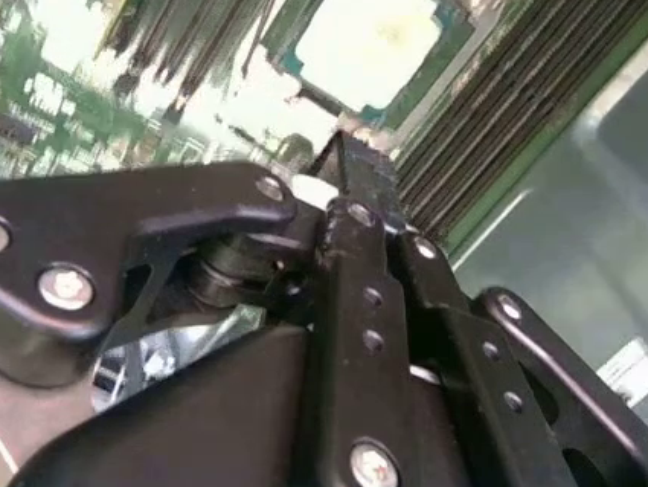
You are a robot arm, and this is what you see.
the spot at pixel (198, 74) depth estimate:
23.3 centimeters.
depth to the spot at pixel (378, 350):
8.6 centimeters.
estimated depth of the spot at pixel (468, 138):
25.0 centimeters.
